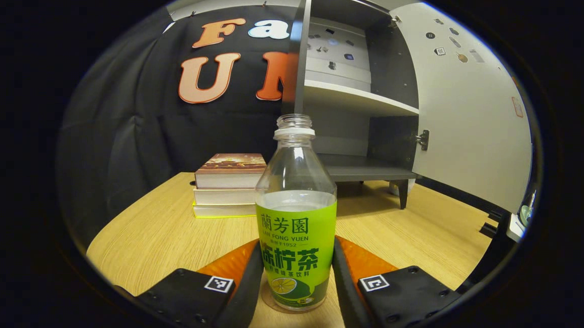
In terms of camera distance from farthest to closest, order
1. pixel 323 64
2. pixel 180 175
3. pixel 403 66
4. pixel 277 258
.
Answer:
pixel 180 175, pixel 323 64, pixel 403 66, pixel 277 258

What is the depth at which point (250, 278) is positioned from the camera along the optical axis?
0.252 feet

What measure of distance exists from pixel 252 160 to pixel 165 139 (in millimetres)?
659

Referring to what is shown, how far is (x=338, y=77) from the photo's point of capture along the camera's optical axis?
548mm

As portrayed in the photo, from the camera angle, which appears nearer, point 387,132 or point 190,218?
point 190,218

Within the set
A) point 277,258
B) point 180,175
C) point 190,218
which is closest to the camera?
point 277,258

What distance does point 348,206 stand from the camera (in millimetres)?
419

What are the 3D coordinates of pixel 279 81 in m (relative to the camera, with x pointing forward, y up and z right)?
(0.665, 0.437, -0.061)

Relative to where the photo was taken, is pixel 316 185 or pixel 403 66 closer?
pixel 316 185

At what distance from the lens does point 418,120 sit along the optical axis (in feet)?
1.104

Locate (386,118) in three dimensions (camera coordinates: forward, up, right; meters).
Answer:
(0.482, 0.185, 0.334)

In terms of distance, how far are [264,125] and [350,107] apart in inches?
16.02

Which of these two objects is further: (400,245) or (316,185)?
(400,245)

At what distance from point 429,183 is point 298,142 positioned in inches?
49.54

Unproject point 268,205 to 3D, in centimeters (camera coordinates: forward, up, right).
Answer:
(9.7, -3.0, -1.5)

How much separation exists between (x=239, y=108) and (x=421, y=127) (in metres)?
0.713

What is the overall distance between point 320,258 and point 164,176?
99.5cm

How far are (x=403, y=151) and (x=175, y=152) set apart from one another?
1009 millimetres

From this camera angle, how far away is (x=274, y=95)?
2.230 ft

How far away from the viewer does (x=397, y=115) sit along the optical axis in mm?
418

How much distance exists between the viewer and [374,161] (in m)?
0.480

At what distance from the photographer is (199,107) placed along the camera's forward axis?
0.646 metres

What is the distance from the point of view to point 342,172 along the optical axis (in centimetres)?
33.5
